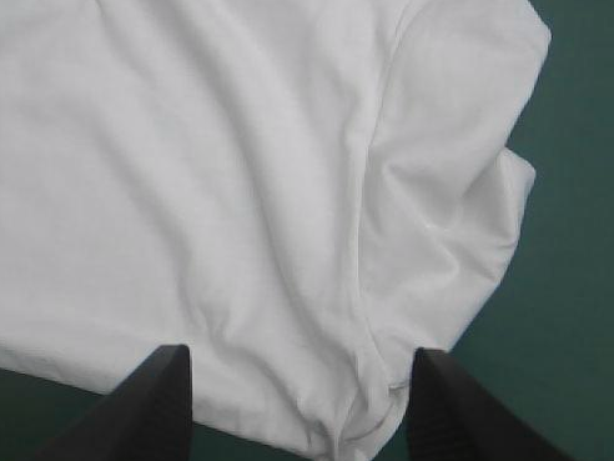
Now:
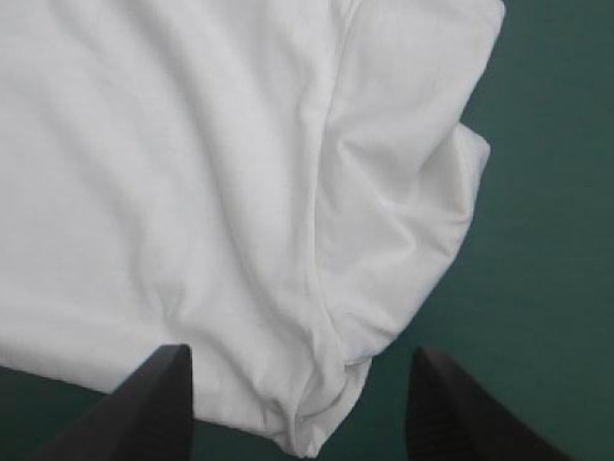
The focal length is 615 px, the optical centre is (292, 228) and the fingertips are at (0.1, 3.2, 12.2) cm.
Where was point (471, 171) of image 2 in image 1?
[516, 196]
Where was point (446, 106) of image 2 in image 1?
[491, 131]
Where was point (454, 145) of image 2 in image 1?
[500, 169]
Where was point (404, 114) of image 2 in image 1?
[449, 138]
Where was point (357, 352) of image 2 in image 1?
[401, 376]
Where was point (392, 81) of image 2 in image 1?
[437, 107]
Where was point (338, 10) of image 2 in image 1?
[383, 38]
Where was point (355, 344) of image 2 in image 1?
[399, 367]
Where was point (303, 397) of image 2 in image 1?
[348, 420]
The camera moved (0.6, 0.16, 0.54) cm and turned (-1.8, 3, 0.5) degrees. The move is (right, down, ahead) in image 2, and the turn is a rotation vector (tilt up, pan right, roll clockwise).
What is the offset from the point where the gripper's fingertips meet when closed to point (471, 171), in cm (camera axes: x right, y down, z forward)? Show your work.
Match in image 1: (516, 196)
Lens distortion: small
With the camera's turn undone = (516, 196) rotated by (1.8, -3, -0.5) degrees = (480, 176)
Disparity in x = 480 − 471 = 9 px, too small to triangulate
Estimated depth ≈ 29.3 cm
Right of the camera = (x − centre x) × depth / focal length = (471 − 292) × 29.3 / 615 = 8.5 cm
Down from the camera = (y − centre y) × depth / focal length = (171 − 228) × 29.3 / 615 = -2.7 cm
From the fingertips = (right, down, depth) − fingertips = (8.5, -2.7, 29.3) − (0.1, 3.2, 12.2) = (8.4, -5.9, 17.1) cm
Between the fingers? no
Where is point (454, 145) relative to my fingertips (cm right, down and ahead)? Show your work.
Match in image 1: (500, 169)
Lens distortion: small, but the shift is too small to rely on once the turn is undone
Estimated depth ≈ 29.5 cm
Right of the camera = (x − centre x) × depth / focal length = (454 − 292) × 29.5 / 615 = 7.8 cm
Down from the camera = (y − centre y) × depth / focal length = (145 − 228) × 29.5 / 615 = -4.0 cm
From the fingertips = (right, down, depth) − fingertips = (7.8, -4.0, 29.5) − (0.1, 3.2, 12.2) = (7.7, -7.2, 17.3) cm
Between the fingers? no
